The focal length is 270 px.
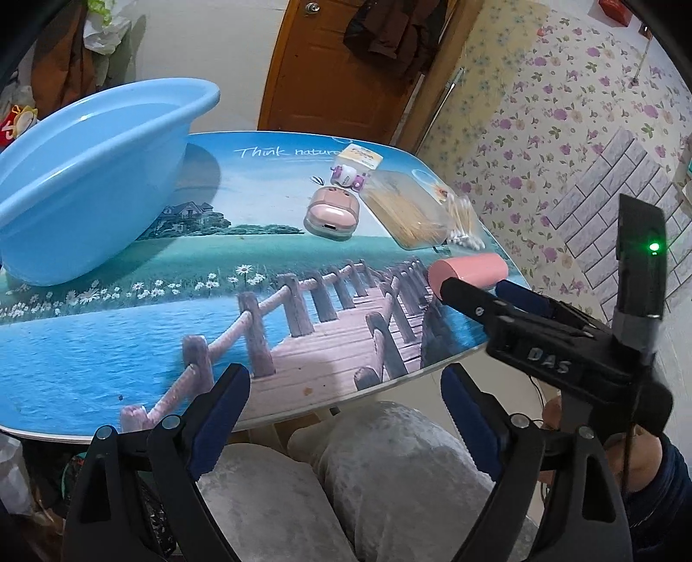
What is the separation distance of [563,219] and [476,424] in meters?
1.180

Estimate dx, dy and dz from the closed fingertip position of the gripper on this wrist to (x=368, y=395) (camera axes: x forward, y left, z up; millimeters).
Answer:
(16, -14, -25)

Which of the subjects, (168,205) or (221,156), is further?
(221,156)

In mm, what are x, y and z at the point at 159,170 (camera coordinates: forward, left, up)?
(121, 114, 75)

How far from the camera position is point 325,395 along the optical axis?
134 mm

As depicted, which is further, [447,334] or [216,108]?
[216,108]

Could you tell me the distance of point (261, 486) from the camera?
156mm

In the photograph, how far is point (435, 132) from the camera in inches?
53.07

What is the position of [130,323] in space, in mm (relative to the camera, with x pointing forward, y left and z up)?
(119, 127, -18)

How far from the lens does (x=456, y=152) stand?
4.122ft

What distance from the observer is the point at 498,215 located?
111.0cm

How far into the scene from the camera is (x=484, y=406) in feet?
0.245

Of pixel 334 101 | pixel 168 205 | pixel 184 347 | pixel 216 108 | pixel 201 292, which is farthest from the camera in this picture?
pixel 334 101

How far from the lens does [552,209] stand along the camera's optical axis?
0.839 meters

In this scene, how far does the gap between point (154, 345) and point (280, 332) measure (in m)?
0.075

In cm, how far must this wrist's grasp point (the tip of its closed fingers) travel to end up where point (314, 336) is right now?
3.1

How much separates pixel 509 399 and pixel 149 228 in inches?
46.48

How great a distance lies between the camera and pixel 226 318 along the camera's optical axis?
0.143 meters

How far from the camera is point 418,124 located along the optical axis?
135.5 centimetres

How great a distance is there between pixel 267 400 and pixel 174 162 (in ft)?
0.540

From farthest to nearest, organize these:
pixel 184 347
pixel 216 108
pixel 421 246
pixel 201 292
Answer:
pixel 216 108 → pixel 421 246 → pixel 201 292 → pixel 184 347

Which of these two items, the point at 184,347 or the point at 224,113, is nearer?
the point at 184,347

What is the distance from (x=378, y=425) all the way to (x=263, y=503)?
12.3 cm

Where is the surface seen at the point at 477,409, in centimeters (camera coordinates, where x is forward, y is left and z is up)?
(7.5, -4.4, -3.9)

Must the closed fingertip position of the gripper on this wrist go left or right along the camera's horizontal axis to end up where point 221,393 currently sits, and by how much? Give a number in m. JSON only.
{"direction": "left", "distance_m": 0.044}

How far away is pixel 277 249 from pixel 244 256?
2.5 centimetres

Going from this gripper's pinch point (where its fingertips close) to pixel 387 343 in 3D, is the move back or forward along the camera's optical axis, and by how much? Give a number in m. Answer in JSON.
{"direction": "forward", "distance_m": 0.035}
